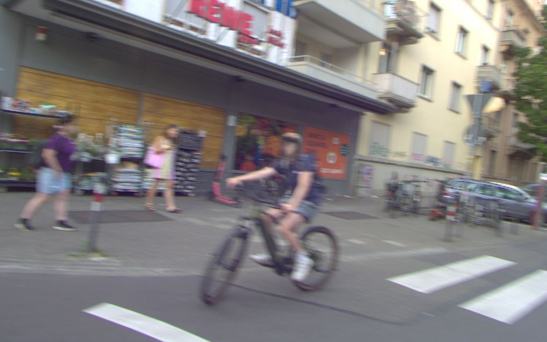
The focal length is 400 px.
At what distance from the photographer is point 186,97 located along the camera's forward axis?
36.2 ft

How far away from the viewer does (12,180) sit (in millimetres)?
7949

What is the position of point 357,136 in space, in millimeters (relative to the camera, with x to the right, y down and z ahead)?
(3557, -1390, 16719)

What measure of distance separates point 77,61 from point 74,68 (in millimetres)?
168

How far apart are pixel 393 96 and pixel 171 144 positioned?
38.6 feet

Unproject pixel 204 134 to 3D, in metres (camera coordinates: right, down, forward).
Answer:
(-1.79, -0.91, 10.49)

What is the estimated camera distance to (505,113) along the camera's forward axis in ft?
99.2

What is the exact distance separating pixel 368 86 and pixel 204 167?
24.7ft

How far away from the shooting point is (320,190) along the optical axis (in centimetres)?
431

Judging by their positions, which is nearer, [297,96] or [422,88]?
[297,96]

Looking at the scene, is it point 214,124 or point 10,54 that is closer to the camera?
point 10,54

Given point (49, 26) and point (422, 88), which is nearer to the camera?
point (49, 26)

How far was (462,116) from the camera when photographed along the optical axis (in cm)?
2445

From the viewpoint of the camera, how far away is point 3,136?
8.03 metres

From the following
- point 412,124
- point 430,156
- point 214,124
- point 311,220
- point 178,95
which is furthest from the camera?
point 430,156

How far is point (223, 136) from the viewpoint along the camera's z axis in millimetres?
12025

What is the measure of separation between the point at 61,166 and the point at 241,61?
18.1 feet

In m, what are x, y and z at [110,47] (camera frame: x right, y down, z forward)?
(-3.83, -2.81, 9.52)

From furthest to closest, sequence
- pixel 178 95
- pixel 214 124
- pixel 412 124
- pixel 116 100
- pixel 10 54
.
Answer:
pixel 412 124 → pixel 214 124 → pixel 178 95 → pixel 116 100 → pixel 10 54

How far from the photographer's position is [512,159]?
32620 mm

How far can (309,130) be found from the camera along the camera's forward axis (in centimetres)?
1469

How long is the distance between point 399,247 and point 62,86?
789 centimetres

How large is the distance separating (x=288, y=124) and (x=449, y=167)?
14.4m
